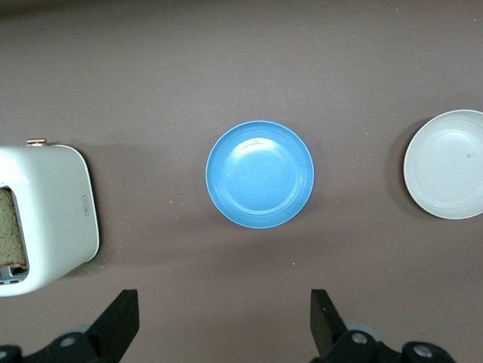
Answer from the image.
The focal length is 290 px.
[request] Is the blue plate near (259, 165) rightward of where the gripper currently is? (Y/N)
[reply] Y.
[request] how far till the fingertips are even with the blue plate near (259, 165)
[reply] 39.4 cm.
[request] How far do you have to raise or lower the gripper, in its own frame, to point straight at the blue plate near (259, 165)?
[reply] 6.3 cm up.
